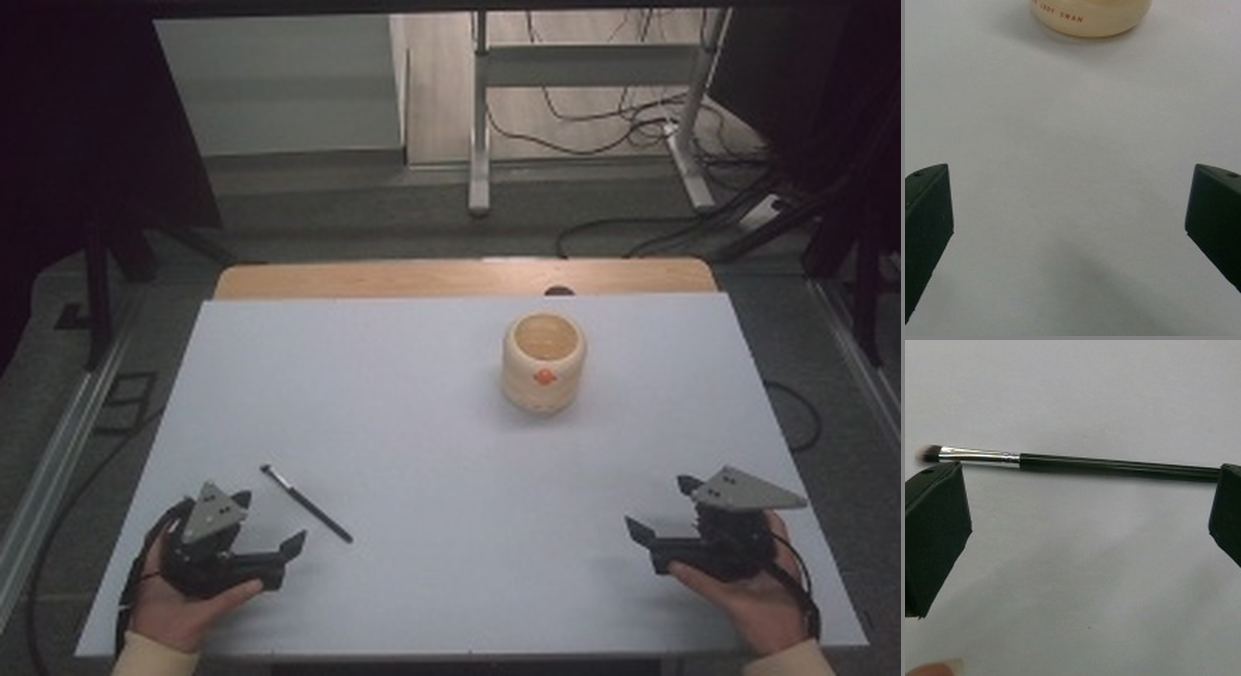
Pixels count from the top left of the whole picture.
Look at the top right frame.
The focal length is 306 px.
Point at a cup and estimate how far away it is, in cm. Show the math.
Pixel: (1093, 18)
Opposite edges: (1040, 19), (1141, 19)
Apparent size = 1141 - 1040 = 101 px
True size ≈ 8.0 cm
Distance = focal length · true size / apparent size = 306 · 8.0 / 101 = 24.2 cm
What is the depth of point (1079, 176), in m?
0.170
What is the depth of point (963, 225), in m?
0.154
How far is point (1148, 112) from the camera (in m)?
0.199
